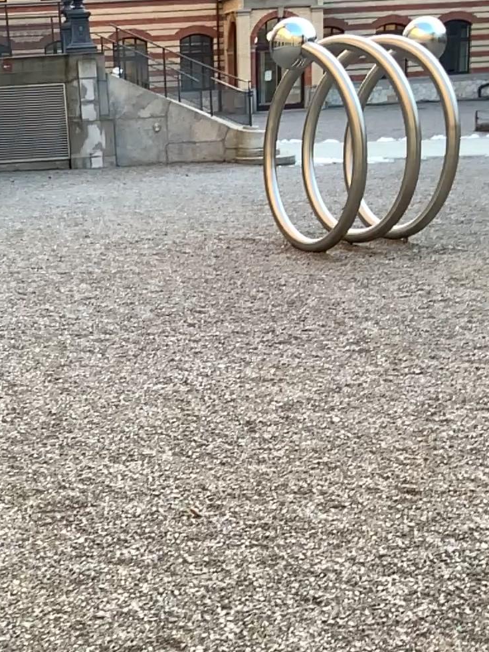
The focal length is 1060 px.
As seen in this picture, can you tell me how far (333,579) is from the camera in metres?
3.54

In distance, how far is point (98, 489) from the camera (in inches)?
171

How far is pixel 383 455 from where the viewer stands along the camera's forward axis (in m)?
4.72

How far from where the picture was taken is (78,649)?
308 centimetres

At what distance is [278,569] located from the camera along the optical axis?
143 inches

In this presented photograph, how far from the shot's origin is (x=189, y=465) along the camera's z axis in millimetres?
4634

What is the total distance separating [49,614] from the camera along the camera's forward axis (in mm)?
3295
